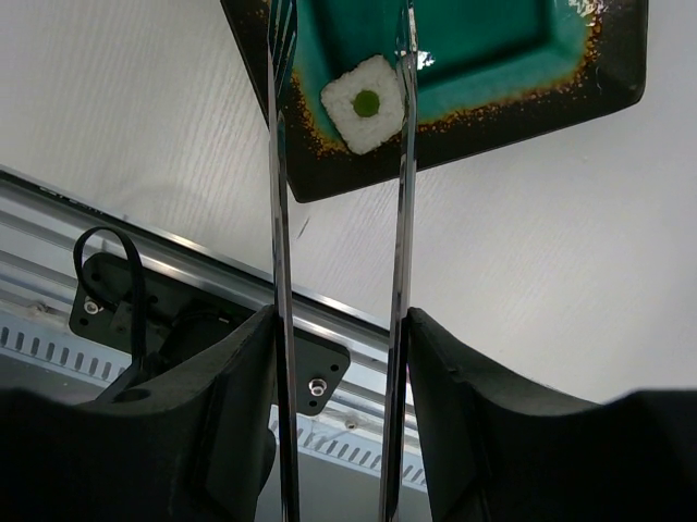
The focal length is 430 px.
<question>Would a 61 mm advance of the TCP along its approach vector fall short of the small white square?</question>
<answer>Yes.</answer>
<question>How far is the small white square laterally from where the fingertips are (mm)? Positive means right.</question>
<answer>+9</answer>
